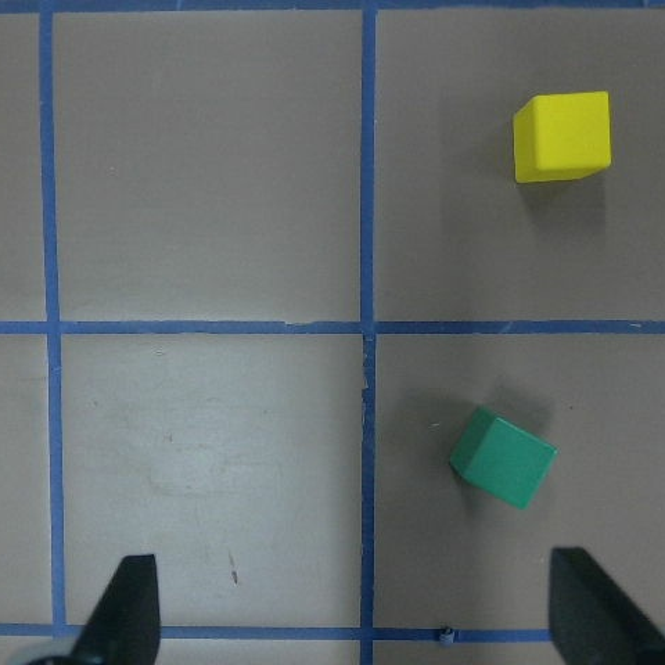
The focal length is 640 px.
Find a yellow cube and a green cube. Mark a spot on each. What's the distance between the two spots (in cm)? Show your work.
Yellow cube: pixel (561, 130), depth ≈ 42.4 cm
Green cube: pixel (499, 457), depth ≈ 43.6 cm
Offset in the image plane ≈ 22.2 cm
Depth offset = 43.6 − 42.4 = 1.2 cm
Distance = √(offset in the image plane² + depth offset²) = √(22.2² + 1.2²) = 22.2 cm
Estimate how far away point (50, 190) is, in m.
0.482
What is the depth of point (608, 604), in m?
0.118
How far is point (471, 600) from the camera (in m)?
0.497
